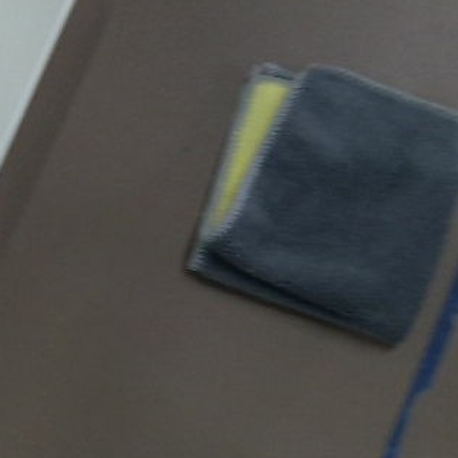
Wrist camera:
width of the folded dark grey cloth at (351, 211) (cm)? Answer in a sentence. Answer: The real width of the folded dark grey cloth at (351, 211) is roughly 12.7 centimetres.
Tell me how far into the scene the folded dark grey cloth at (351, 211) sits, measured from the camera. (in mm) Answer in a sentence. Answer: The z-distance from the camera to the folded dark grey cloth at (351, 211) is 354 millimetres.
